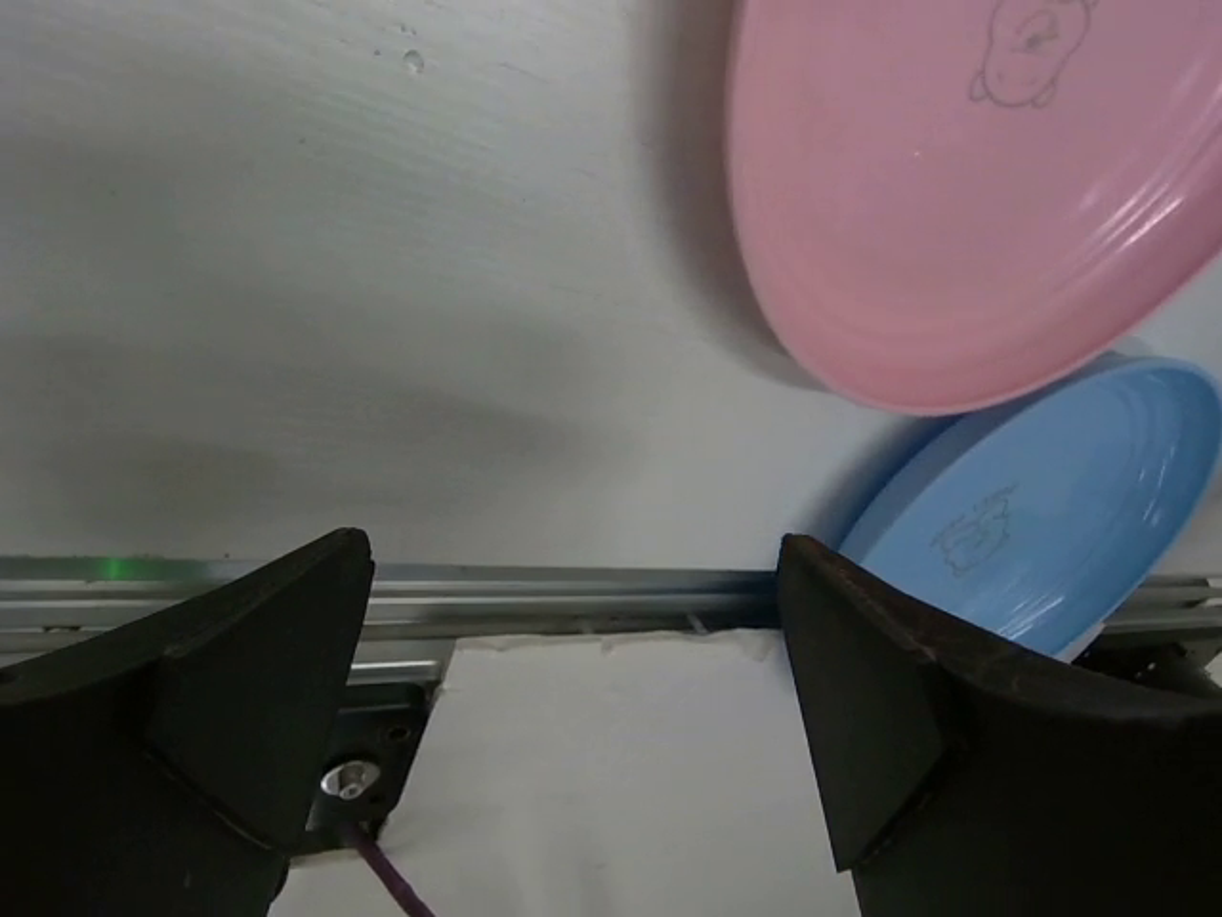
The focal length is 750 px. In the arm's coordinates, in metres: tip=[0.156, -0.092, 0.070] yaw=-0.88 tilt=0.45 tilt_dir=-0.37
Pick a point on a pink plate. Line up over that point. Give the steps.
Pink plate: at (978, 182)
Going straight down, the gripper lands at: (483, 391)
Gap right in the image: about 0.145 m
Gap up in the image: about 0.037 m
Image right, in the arm's axes = (cos(yaw), sin(yaw)) = (cos(-0.88), sin(-0.88)) = (0.637, -0.771)
Image up, in the arm's axes = (-sin(yaw), cos(yaw)) = (0.771, 0.637)
Move = gap right * image right + gap up * image up = 0.145 * (0.637, -0.771) + 0.037 * (0.771, 0.637) = (0.121, -0.088) m
New position = tip + move = (0.156, -0.092) + (0.121, -0.088) = (0.277, -0.180) m
Length of the move = sqrt(0.121^2 + (-0.088)^2) = 0.150 m
Lined up to begin with (within 0.02 m)? 0.150 >= 0.02, so no
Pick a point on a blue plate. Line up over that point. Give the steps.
Blue plate: at (1028, 520)
Going straight down, the gripper lands at: (483, 391)
Gap right in the image: about 0.235 m
Gap up in the image: about -0.122 m
Image right, in the arm's axes = (cos(yaw), sin(yaw)) = (cos(-0.88), sin(-0.88)) = (0.637, -0.771)
Image up, in the arm's axes = (-sin(yaw), cos(yaw)) = (0.771, 0.637)
Move = gap right * image right + gap up * image up = 0.235 * (0.637, -0.771) + (-0.122) * (0.771, 0.637) = (0.056, -0.259) m
New position = tip + move = (0.156, -0.092) + (0.056, -0.259) = (0.212, -0.351) m
Length of the move = sqrt(0.056^2 + (-0.259)^2) = 0.265 m
Lined up to begin with (within 0.02 m)? 0.265 >= 0.02, so no
